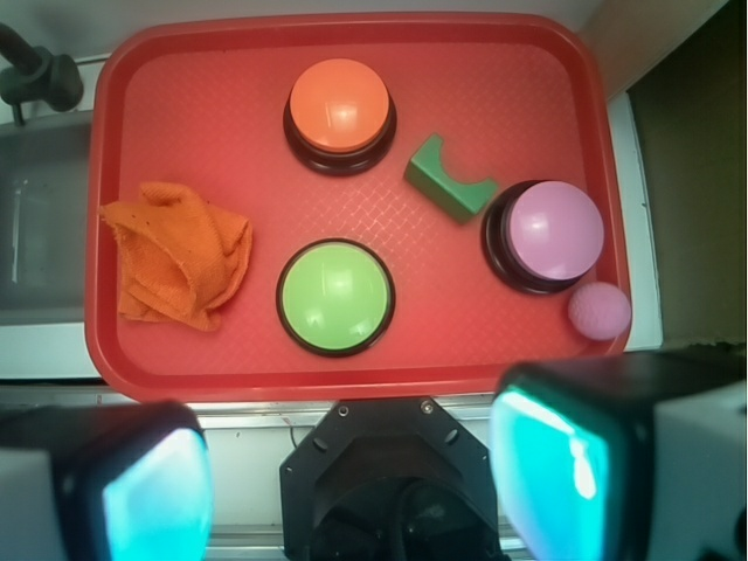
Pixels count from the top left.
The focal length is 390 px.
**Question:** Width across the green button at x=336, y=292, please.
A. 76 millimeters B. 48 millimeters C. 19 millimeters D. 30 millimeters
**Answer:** A. 76 millimeters

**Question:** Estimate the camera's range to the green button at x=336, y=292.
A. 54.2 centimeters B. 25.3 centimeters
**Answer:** B. 25.3 centimeters

